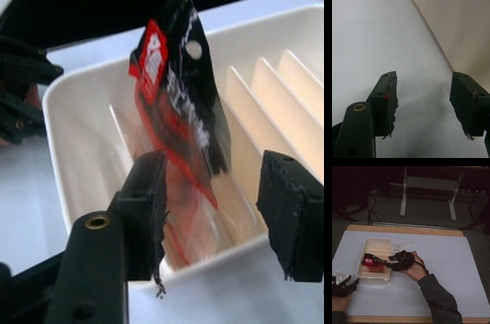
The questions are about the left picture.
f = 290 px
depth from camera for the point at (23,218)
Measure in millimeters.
Approx. 248 mm.

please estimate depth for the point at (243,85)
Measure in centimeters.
Approx. 22.8 cm.

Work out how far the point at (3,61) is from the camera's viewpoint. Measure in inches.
Approx. 9.7 in.

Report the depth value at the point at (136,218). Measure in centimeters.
Approx. 7.6 cm.

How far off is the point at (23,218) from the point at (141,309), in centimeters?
Approx. 12.2 cm.

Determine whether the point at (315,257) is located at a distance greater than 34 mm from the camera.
Yes.

